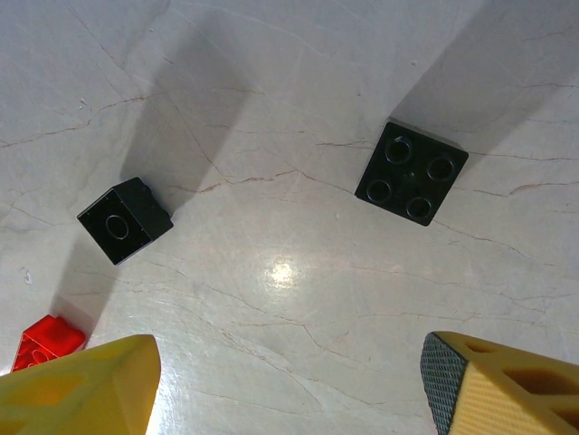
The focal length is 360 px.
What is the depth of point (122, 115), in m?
0.177
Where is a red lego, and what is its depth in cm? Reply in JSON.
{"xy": [49, 340], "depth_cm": 22.7}
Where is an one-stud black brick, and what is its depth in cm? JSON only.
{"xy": [125, 219], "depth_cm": 17.2}
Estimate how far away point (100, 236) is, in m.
0.178
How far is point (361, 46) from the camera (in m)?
0.139
